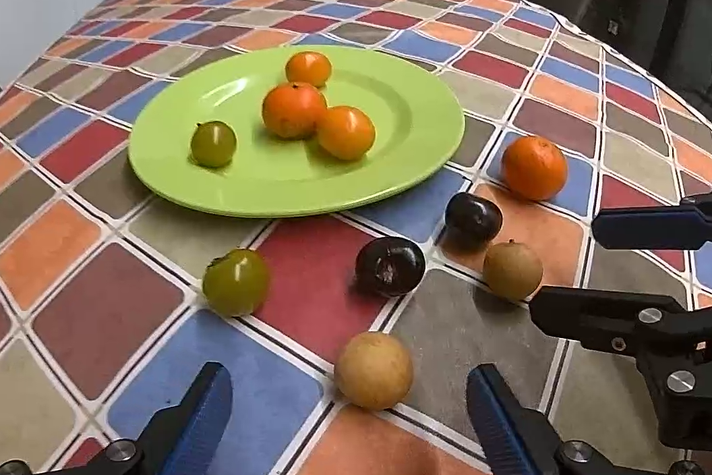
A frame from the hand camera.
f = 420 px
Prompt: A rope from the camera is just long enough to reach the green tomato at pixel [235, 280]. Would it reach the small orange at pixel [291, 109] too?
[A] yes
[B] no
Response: B

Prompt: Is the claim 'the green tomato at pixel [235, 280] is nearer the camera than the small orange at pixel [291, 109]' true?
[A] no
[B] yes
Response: B

